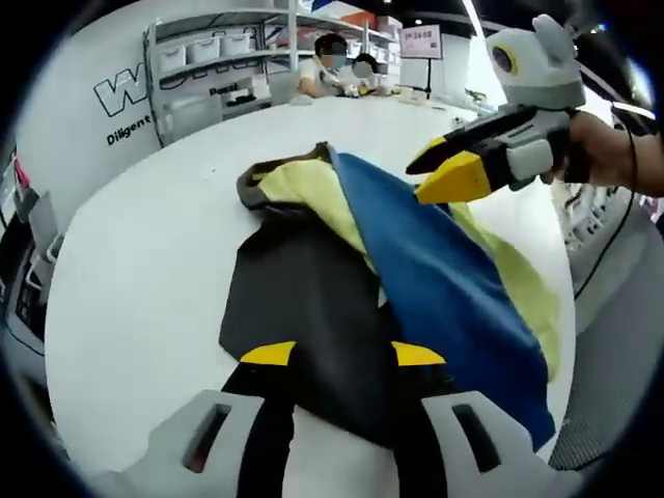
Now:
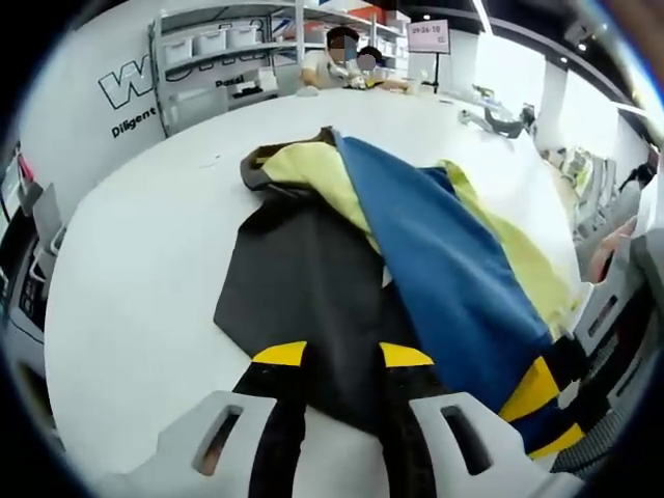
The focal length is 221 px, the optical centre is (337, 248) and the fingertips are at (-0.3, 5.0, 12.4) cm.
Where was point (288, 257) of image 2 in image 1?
[288, 281]
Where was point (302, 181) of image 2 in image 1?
[298, 200]
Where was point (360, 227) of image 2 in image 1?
[357, 249]
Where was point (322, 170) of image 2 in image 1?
[318, 190]
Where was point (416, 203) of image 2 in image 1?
[411, 222]
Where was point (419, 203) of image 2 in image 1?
[414, 222]
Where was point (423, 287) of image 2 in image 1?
[417, 305]
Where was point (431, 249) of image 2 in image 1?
[425, 267]
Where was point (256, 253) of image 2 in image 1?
[256, 276]
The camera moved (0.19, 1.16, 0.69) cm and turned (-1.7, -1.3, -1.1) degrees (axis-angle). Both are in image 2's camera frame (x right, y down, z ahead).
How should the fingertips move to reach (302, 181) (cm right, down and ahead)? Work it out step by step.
In image 1: (298, 200)
Lens distortion: too large to triangulate
Estimated depth: about 20.6 cm
Right of the camera: about -3.4 cm
Down from the camera: about -6.6 cm
From the fingertips = (right, down, depth) - fingertips = (-3.4, -6.6, 20.6) - (-0.3, 5.0, 12.4) = (-3.1, -11.6, 8.2) cm
Between the fingers? no
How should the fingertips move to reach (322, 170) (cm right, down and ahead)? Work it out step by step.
In image 1: (318, 190)
Lens distortion: too large to triangulate
Estimated depth: about 20.9 cm
Right of the camera: about -1.5 cm
Down from the camera: about -7.8 cm
From the fingertips = (right, down, depth) - fingertips = (-1.5, -7.8, 20.9) - (-0.3, 5.0, 12.4) = (-1.2, -12.8, 8.5) cm
Between the fingers? no
